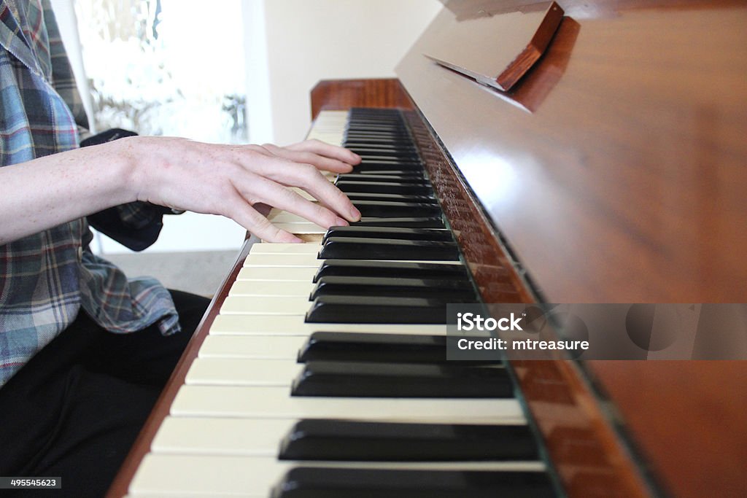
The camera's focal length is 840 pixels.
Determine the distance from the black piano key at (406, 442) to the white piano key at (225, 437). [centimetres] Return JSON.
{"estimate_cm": 6.9}
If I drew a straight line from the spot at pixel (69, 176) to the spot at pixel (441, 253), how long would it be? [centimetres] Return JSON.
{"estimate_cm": 20.6}
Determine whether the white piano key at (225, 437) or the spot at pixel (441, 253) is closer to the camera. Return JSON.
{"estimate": "white piano key at (225, 437)"}
